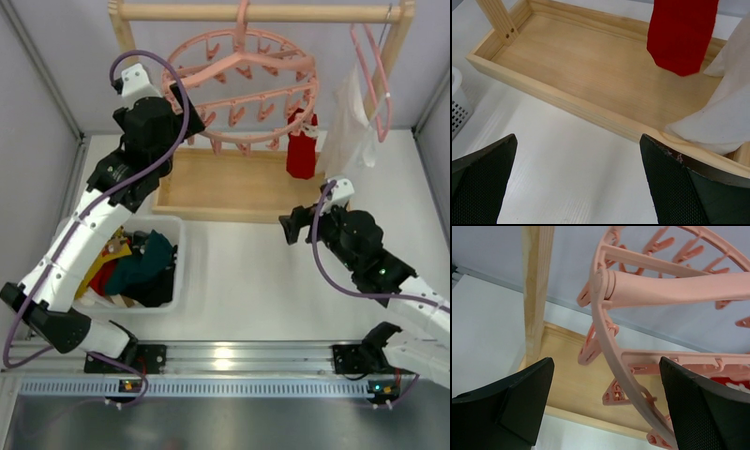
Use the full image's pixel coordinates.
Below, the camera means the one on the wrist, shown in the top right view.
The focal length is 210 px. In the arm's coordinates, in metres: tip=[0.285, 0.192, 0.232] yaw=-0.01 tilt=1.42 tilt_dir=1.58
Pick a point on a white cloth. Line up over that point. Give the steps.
White cloth: at (728, 108)
Going straight down, the gripper lands at: (600, 190)
Error right in the image ≈ 0.136 m
Error up in the image ≈ 0.038 m
Image right, in the arm's axes = (cos(yaw), sin(yaw)) = (cos(-0.01), sin(-0.01)) = (1.000, -0.010)
Image up, in the arm's axes = (-sin(yaw), cos(yaw)) = (0.010, 1.000)
Move = error right × image right + error up × image up = 0.136 × (1.000, -0.010) + 0.038 × (0.010, 1.000) = (0.136, 0.037) m
New position = tip + move = (0.285, 0.192) + (0.136, 0.037) = (0.421, 0.229) m
Distance to move = √(0.136² + 0.037²) = 0.141 m
Lined up already (within 0.02 m)? 0.141 ≥ 0.02, so no
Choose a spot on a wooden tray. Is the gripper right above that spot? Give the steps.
Wooden tray: at (588, 65)
Going straight down, the gripper lands at: (600, 190)
Error right in the image ≈ -0.014 m
Error up in the image ≈ 0.258 m
Image right, in the arm's axes = (cos(yaw), sin(yaw)) = (cos(-0.01), sin(-0.01)) = (1.000, -0.010)
Image up, in the arm's axes = (-sin(yaw), cos(yaw)) = (0.010, 1.000)
Move = error right × image right + error up × image up = -0.014 × (1.000, -0.010) + 0.258 × (0.010, 1.000) = (-0.011, 0.258) m
New position = tip + move = (0.285, 0.192) + (-0.011, 0.258) = (0.274, 0.450) m
Distance to move = √((-0.011)² + 0.258²) = 0.258 m
Lined up (within 0.02 m)? 0.258 ≥ 0.02, so no
